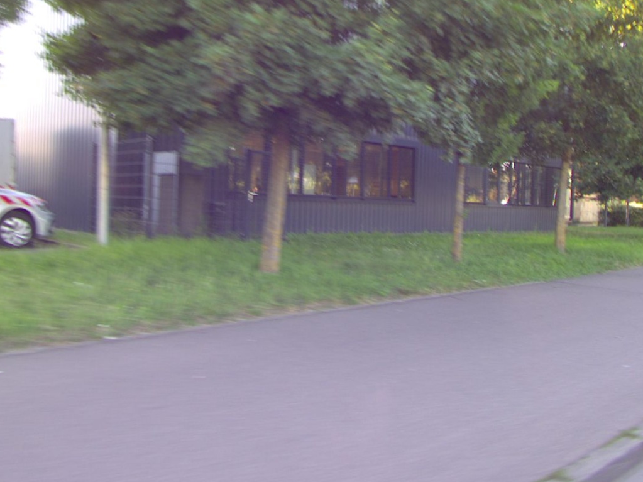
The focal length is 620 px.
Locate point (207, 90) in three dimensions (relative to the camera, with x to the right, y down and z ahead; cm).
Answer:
(-115, -146, 613)

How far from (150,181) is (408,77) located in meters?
5.61

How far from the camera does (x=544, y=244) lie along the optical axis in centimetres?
1557

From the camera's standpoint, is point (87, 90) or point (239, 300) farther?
point (239, 300)

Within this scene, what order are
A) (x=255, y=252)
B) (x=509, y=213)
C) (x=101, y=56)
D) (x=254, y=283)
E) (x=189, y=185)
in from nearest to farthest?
(x=101, y=56) < (x=254, y=283) < (x=255, y=252) < (x=189, y=185) < (x=509, y=213)

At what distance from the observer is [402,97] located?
20.8 feet

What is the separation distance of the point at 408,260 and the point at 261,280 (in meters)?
4.01

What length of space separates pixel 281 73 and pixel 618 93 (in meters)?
10.4

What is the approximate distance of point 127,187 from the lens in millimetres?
12734

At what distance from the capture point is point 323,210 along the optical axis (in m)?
17.0

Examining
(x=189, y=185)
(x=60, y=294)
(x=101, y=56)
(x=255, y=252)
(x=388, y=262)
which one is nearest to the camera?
(x=60, y=294)

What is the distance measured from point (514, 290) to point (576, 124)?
731 centimetres

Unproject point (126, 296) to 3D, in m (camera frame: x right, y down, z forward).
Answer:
(-2.08, 0.58, 6.56)

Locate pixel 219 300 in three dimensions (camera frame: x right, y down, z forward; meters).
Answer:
(-1.18, 0.66, 7.11)

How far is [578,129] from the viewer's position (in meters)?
14.3

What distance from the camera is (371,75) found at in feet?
20.7

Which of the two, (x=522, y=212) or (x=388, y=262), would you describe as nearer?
(x=388, y=262)

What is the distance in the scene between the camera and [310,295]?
791cm

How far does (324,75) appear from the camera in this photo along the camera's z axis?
595 centimetres

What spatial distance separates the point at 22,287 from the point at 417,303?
189 inches

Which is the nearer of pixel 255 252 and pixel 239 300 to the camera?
pixel 239 300

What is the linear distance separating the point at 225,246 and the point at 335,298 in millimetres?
2609

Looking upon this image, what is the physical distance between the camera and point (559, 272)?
12323mm
